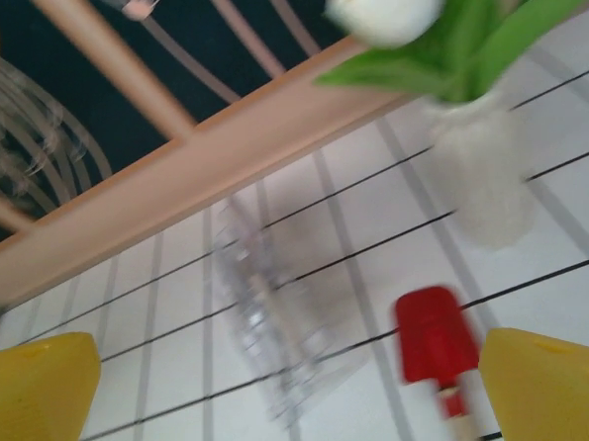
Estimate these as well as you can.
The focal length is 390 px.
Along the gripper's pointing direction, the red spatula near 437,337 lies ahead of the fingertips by 0.173 m.
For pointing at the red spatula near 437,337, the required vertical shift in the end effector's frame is down.
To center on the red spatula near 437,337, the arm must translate right.
